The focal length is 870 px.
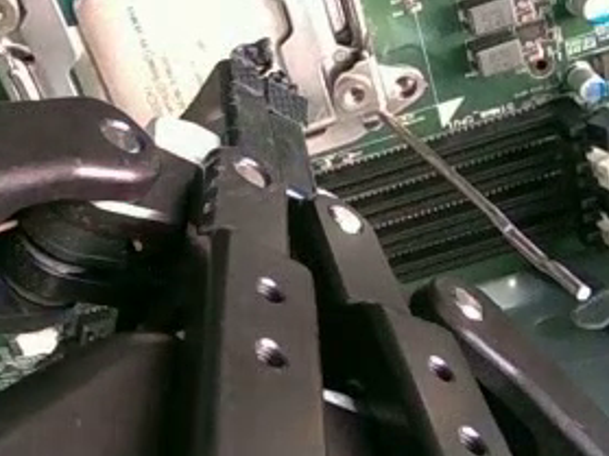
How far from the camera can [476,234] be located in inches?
9.24

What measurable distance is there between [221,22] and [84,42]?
3.1cm

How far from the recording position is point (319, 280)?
0.391 ft

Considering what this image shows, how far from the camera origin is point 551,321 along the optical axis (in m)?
0.234

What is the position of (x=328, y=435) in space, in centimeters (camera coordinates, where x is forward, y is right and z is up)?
(9.3, 0.2, -2.1)

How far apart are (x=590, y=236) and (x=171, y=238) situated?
0.461ft

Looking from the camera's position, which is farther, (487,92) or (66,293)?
(487,92)

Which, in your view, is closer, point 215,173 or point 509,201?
point 215,173

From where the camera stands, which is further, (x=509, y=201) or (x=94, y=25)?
(x=509, y=201)

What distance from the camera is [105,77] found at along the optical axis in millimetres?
191

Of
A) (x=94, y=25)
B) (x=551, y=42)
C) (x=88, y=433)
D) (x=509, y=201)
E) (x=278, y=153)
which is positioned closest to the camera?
(x=88, y=433)

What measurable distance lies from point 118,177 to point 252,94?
51 mm

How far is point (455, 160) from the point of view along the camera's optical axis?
0.221m

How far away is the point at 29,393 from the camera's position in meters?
0.076

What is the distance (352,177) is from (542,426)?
116mm

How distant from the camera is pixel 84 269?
0.112 meters

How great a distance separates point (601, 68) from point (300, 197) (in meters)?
0.110

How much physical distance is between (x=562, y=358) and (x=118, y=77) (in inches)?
5.00

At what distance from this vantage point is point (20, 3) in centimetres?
18.2

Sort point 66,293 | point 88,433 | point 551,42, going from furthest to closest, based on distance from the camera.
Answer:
point 551,42 > point 66,293 > point 88,433

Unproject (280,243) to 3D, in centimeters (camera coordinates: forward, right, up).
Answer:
(11.5, -0.3, -0.2)

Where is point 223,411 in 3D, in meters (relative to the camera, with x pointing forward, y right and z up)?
(0.078, -0.007, -0.016)

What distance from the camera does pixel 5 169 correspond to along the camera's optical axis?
3.69 inches
